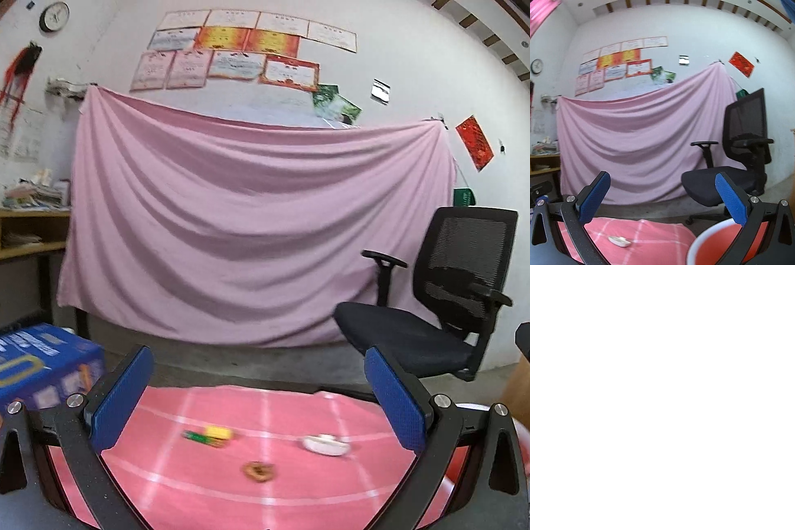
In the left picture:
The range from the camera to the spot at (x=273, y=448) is 231 mm.
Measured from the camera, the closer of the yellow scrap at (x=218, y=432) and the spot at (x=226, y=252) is the yellow scrap at (x=218, y=432).
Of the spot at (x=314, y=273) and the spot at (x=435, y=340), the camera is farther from the spot at (x=314, y=273).
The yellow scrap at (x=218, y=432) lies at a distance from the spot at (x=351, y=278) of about 926 mm.
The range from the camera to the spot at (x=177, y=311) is 990 mm.
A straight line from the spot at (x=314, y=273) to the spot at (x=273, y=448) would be 856 mm long.
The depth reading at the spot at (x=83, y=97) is 848 mm.
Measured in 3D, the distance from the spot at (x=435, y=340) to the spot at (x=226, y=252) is 820 mm.
